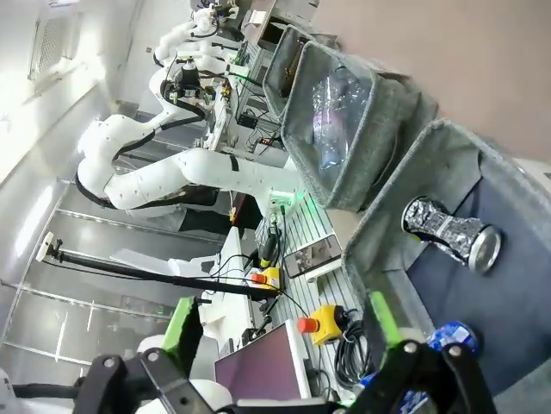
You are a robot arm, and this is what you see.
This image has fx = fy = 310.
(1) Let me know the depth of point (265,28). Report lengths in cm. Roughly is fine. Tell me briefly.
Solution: Point (265,28) appears at a camera distance of 197 cm.
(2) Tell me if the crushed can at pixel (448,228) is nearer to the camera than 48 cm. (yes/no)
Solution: Yes
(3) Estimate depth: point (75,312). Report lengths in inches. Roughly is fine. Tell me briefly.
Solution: Point (75,312) lies at roughly 102 in from the camera.
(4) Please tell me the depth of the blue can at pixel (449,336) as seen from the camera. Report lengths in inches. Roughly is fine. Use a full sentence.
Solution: Measured from the camera, the blue can at pixel (449,336) is 10 in away.
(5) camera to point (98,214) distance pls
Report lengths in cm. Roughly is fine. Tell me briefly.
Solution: Point (98,214) has a depth from the camera of 350 cm.
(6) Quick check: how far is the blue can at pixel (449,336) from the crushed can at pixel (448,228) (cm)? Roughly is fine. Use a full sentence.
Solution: The segment joining the blue can at pixel (449,336) and the crushed can at pixel (448,228) has a length of 11 cm.
